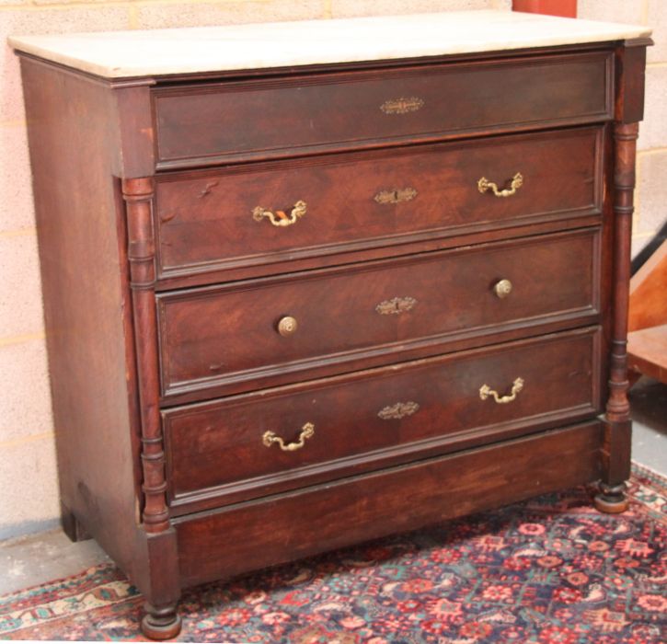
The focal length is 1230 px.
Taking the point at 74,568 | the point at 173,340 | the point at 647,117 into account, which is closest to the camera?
the point at 173,340

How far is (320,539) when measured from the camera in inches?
101

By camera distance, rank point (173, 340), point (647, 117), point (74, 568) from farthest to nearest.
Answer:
point (647, 117) > point (74, 568) > point (173, 340)

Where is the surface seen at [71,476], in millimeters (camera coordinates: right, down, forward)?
(-589, 346, 2762)

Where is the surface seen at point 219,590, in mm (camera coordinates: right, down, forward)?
(-242, 569, 2609)

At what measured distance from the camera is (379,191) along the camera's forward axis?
242 cm

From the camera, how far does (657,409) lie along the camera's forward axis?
3.46 m

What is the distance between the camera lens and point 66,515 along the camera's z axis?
2.84 meters

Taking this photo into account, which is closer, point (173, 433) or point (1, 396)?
point (173, 433)

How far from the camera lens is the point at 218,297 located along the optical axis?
7.61 feet

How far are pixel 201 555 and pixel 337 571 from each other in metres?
0.36

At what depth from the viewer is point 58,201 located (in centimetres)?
250

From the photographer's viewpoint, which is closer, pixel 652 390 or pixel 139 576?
pixel 139 576

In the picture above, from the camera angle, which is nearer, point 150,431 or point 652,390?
point 150,431

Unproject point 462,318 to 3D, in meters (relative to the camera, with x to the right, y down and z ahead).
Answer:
(0.27, -0.01, 2.60)

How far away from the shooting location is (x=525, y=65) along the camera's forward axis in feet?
8.16

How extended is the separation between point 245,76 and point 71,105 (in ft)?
1.15

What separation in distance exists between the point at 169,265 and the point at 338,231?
35 centimetres

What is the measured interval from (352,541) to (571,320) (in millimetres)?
687

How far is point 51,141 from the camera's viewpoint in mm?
2467

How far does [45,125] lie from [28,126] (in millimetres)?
130

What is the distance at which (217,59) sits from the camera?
216cm

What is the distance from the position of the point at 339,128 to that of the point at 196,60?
322 millimetres
